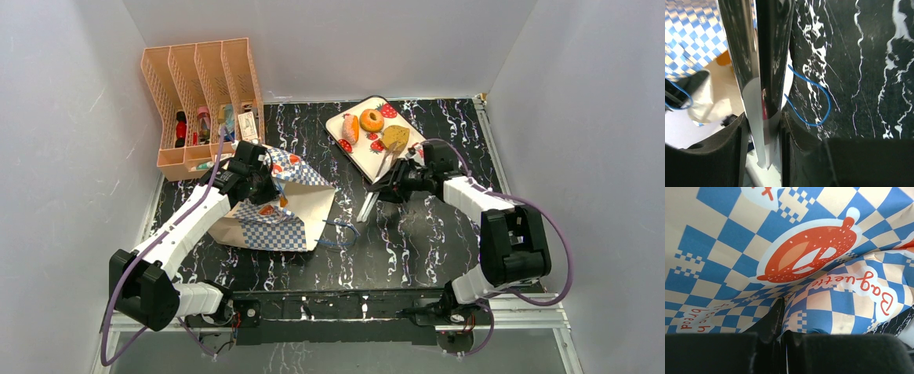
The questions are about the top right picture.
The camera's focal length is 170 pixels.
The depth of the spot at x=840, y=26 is 187 mm.
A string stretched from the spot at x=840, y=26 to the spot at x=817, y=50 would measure 51 mm.
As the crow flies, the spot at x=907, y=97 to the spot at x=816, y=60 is 120 mm.
